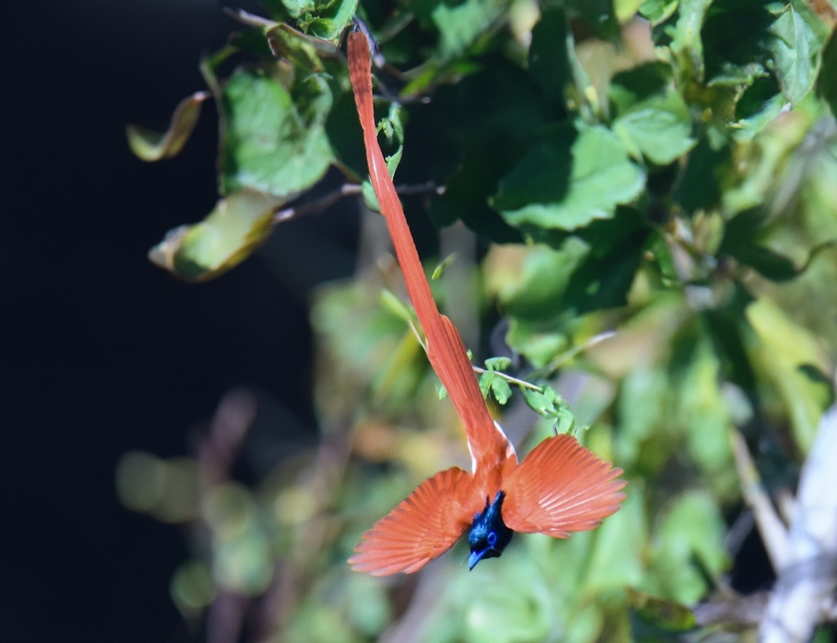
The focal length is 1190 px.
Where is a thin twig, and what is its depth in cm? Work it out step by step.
Position in the image: (347, 193)
Edges: (273, 216), (443, 186)
Span in pixels = √((443 - 273)² + (216 - 186)²) = 173 px
Physical span ≈ 9.3 cm
Distance = focal length × physical span / span in pixels = 1190 × 9.3 / 173 = 64.0 cm
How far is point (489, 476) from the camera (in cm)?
48.0
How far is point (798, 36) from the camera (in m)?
0.530
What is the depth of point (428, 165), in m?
0.643
